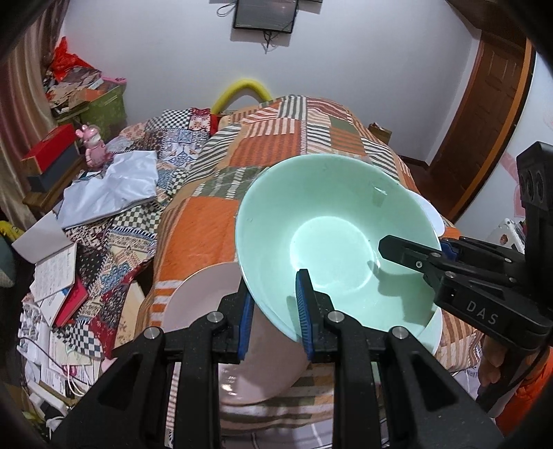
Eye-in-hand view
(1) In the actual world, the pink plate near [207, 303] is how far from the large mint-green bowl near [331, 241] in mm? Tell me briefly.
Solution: About 153 mm apart.
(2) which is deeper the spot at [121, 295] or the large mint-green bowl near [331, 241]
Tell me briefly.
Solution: Looks like the spot at [121, 295].
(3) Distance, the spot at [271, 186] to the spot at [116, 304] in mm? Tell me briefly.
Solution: ~395 mm
